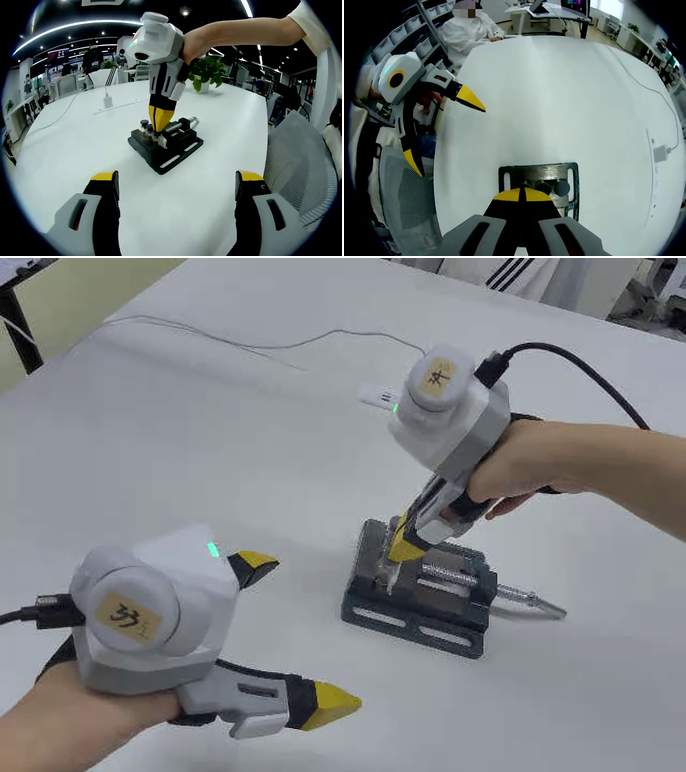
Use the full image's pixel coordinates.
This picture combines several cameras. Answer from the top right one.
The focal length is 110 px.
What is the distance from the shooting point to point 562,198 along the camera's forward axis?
12.7 centimetres

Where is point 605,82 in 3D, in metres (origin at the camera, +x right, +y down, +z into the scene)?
(0.239, -0.150, 0.226)

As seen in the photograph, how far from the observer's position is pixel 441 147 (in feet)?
0.757

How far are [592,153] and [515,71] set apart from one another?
270 millimetres

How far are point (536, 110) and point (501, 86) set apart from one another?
0.113m

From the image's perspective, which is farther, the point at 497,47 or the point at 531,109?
the point at 497,47

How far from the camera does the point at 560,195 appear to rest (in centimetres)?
11.3

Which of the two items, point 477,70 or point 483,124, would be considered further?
point 477,70

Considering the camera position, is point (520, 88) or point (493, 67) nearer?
point (520, 88)

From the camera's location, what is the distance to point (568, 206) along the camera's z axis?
15.2 cm

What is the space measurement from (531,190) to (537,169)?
0.045 meters

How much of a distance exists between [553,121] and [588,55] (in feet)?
1.039

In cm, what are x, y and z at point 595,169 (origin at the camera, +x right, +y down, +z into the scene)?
(13.8, 6.4, 17.0)

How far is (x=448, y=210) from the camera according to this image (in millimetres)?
178

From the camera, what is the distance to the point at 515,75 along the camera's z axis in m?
0.266

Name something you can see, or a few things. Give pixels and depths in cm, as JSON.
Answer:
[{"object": "dark round stopper", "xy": [562, 187], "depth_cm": 11.5}]

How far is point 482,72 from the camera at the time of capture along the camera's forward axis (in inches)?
11.47

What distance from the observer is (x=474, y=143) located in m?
0.220
